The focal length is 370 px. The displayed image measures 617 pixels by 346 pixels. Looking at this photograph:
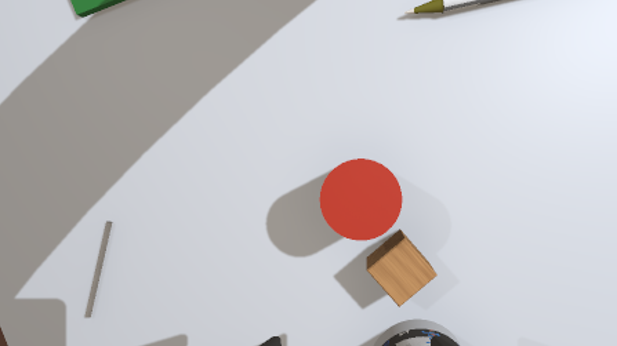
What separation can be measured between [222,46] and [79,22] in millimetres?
97

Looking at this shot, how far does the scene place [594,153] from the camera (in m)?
0.230

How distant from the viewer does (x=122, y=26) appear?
27.5 centimetres

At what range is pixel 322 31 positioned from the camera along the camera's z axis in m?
0.255

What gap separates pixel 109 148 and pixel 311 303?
0.175 m

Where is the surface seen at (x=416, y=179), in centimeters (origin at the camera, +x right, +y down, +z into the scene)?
(7.5, 0.5, 24.9)

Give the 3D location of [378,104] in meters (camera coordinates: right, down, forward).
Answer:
(0.049, -0.046, 0.251)

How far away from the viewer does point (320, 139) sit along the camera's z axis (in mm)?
258

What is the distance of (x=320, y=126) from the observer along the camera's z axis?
0.257 metres

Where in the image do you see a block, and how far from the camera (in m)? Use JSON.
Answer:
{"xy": [399, 268], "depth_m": 0.222}

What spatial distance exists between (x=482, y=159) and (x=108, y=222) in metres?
0.260

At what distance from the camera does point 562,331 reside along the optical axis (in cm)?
23.7

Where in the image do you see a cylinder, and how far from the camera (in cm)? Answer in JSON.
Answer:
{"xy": [360, 199], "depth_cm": 20.1}

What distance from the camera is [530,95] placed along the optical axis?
0.235 m

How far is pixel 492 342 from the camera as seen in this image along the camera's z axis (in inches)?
9.64
